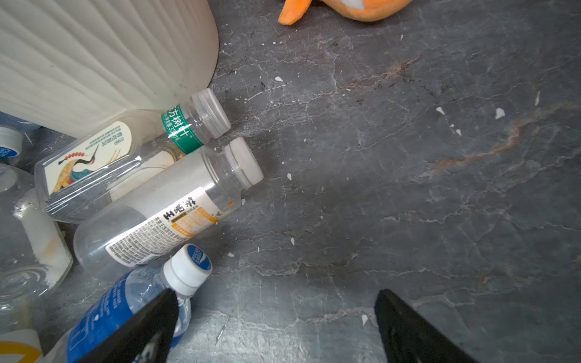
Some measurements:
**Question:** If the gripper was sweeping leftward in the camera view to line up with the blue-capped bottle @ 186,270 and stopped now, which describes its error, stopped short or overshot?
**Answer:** stopped short

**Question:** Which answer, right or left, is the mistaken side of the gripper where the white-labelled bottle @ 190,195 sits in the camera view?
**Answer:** right

